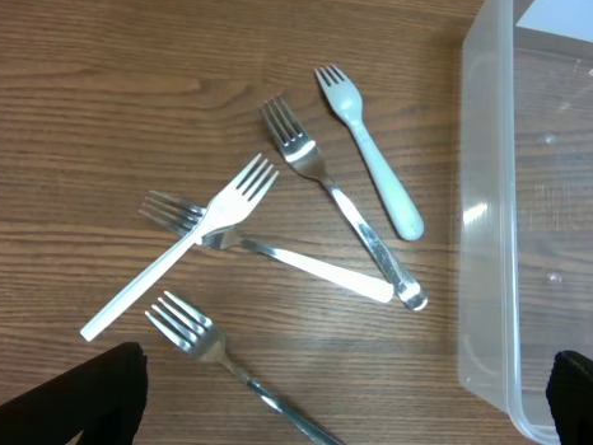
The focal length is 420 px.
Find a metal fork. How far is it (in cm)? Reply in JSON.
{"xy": [295, 144], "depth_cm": 31.5}
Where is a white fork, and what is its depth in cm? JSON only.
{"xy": [339, 88], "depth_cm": 32.9}
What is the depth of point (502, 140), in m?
0.243
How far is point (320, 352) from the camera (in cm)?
29.0
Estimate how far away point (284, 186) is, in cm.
31.5
